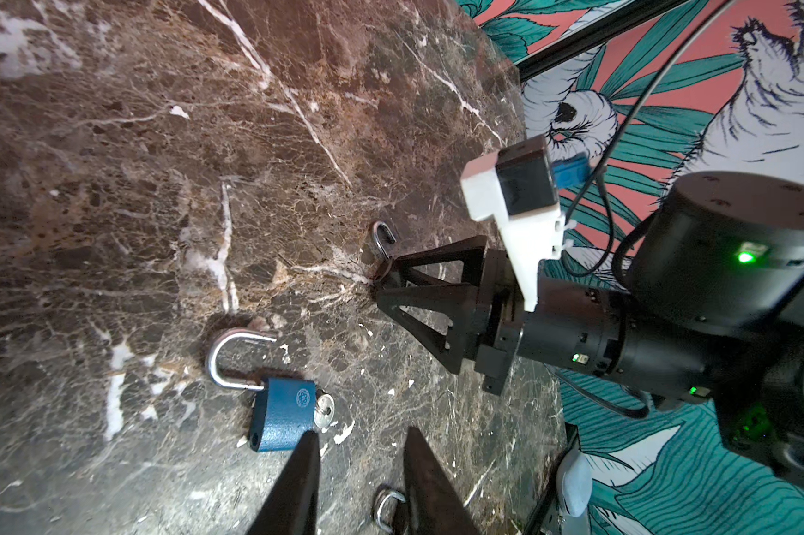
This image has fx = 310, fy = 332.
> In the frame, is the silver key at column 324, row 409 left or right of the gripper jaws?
left
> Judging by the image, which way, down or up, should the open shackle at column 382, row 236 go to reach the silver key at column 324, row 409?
down
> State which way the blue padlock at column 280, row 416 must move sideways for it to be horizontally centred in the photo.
right
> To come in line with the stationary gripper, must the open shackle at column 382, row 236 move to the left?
yes
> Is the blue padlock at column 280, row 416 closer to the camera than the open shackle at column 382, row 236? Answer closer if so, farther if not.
closer
